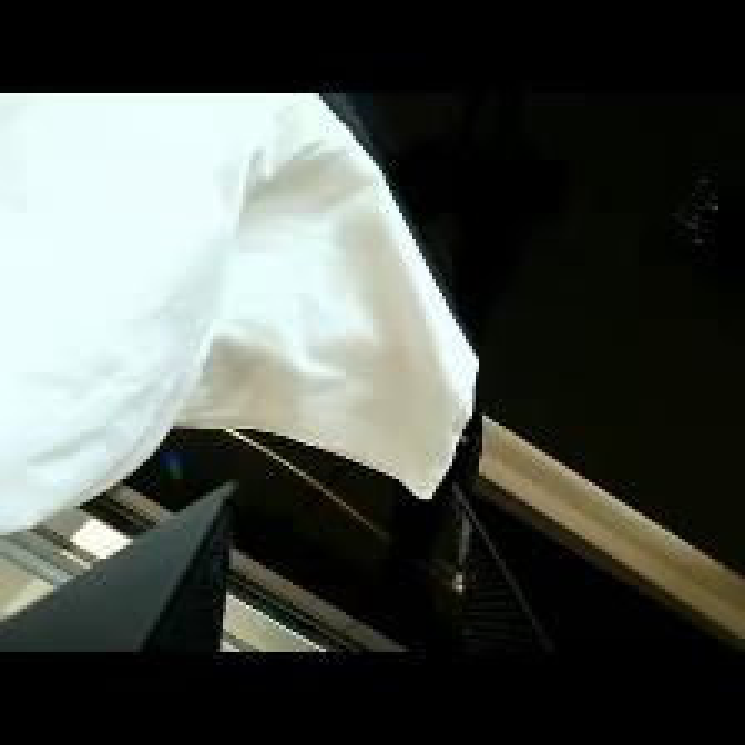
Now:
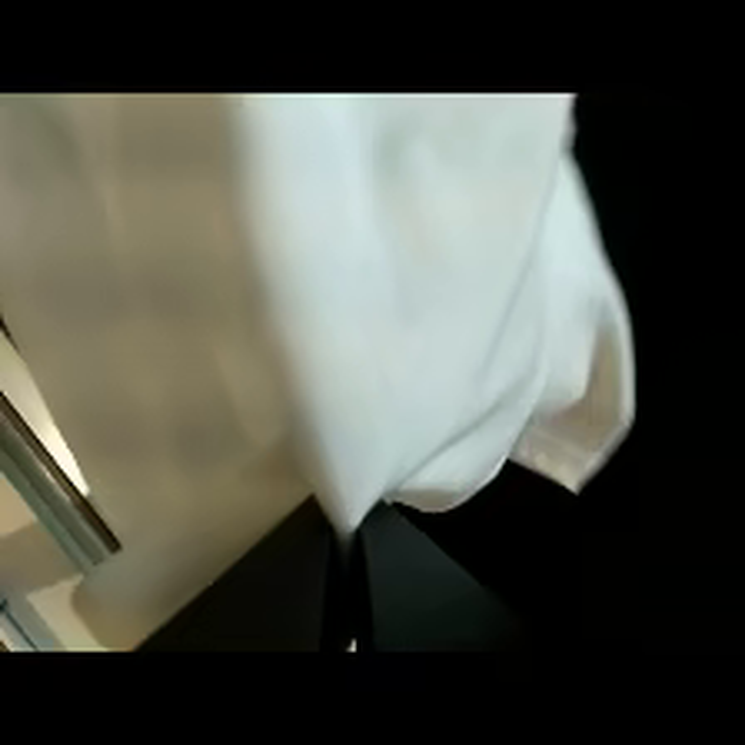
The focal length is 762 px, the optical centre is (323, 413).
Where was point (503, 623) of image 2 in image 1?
on the gripper
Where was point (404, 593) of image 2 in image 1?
on the gripper
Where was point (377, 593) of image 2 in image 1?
on the gripper
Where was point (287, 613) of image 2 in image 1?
on the gripper
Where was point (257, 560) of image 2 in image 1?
on the gripper
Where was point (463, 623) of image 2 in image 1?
on the gripper
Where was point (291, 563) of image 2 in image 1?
on the gripper
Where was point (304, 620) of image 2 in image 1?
on the gripper
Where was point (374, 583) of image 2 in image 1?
on the gripper
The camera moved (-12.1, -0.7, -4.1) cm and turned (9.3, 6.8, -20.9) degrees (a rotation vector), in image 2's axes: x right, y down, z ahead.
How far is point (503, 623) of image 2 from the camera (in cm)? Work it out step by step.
Same point in image 1: it moves with the camera, so can't triangulate
Depth ≈ 10.7 cm
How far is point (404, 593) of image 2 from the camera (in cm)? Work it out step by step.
Same point in image 1: it moves with the camera, so can't triangulate
Depth ≈ 11.6 cm
